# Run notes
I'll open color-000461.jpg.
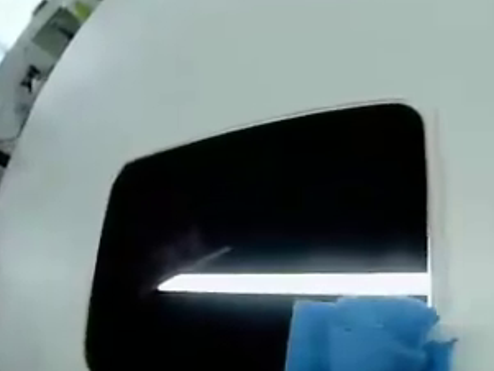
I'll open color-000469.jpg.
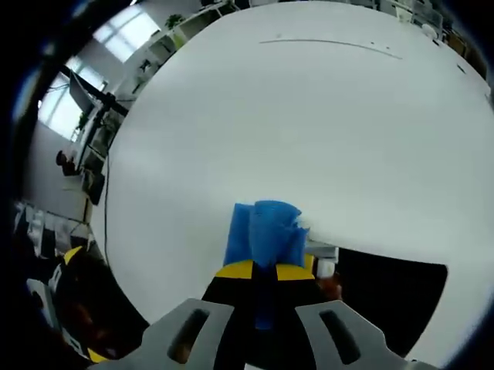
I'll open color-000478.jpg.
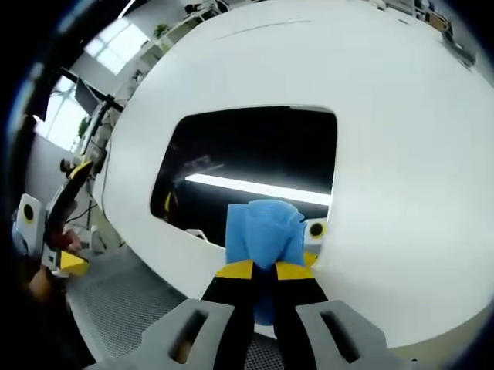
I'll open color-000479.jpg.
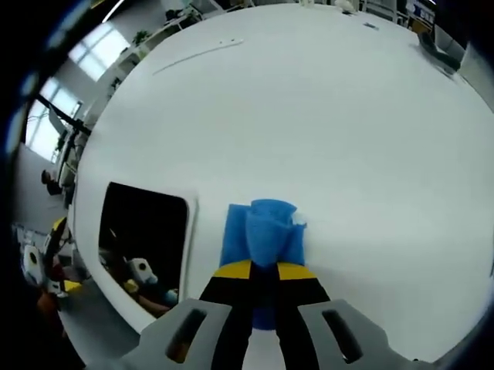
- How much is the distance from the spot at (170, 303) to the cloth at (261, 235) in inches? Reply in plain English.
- Estimated: 5.4 inches.
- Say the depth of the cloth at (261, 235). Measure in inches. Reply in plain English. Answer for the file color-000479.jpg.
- 4.1 inches from the camera.
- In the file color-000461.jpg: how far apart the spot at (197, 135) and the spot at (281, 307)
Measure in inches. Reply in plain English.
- approx 5.5 inches
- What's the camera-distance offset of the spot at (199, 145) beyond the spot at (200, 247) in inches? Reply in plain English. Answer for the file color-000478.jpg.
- Depth difference is 1.3 inches.
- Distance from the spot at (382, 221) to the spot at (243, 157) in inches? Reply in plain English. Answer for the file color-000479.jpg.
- About 5.7 inches, straight-line.
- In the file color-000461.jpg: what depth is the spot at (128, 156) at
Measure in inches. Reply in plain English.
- The spot at (128, 156) sits about 11.2 inches away.
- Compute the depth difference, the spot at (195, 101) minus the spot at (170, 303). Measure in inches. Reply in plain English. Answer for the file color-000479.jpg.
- The gap is 3.1 inches.
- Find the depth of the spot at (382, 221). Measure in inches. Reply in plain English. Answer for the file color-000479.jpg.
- The camera is 4.3 inches from the spot at (382, 221).
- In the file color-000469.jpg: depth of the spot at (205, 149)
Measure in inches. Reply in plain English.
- The depth is 7.6 inches.
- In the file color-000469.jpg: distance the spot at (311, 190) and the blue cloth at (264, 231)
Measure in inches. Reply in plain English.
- I'd say 2.5 inches.
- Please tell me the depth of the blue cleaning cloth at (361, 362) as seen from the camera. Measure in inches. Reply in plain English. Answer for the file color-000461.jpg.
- About 3.3 inches from the camera.
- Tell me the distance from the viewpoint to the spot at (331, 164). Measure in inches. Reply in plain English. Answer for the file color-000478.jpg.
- Looks like 5.1 inches.
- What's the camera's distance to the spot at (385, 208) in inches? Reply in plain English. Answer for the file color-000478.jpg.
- Somewhere near 4.2 inches.
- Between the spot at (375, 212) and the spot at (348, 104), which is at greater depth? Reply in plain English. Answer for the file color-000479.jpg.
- The spot at (348, 104).
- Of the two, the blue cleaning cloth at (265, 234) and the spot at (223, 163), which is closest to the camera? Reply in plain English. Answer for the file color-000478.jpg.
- The blue cleaning cloth at (265, 234) is closer.
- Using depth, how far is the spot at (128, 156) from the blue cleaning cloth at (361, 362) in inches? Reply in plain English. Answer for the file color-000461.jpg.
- Approximately 9.9 inches.
